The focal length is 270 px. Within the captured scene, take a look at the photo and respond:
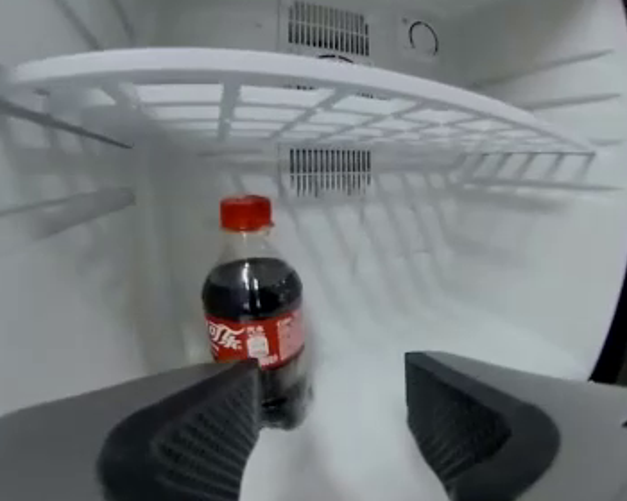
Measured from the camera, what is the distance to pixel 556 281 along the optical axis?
0.21 meters

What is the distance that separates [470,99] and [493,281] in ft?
0.84

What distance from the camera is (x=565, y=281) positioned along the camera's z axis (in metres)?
0.20

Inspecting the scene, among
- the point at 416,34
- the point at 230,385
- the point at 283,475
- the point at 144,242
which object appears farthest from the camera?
the point at 416,34

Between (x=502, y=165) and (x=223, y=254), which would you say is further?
(x=502, y=165)

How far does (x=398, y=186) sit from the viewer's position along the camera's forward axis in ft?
0.94

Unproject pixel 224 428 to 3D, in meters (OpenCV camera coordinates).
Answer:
(-0.026, 0.052, 0.070)

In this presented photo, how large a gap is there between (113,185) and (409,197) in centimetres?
27.8

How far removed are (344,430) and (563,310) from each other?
0.23m

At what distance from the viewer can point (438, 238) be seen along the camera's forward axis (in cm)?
32.0

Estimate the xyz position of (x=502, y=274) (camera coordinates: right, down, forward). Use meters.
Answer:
(0.211, 0.031, 0.266)

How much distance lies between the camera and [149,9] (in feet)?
0.48

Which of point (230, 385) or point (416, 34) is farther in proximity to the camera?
point (416, 34)

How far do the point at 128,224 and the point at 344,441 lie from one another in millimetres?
208

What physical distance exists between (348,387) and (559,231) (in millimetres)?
244

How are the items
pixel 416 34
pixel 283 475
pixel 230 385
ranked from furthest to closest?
pixel 416 34, pixel 283 475, pixel 230 385

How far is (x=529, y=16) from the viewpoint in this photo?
166 mm

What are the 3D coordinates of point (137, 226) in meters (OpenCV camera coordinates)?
(-0.128, -0.016, 0.176)

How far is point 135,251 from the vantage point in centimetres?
17.0

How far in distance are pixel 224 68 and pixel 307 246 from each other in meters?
0.21

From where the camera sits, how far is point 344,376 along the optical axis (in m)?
0.24

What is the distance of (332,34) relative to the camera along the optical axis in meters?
0.21
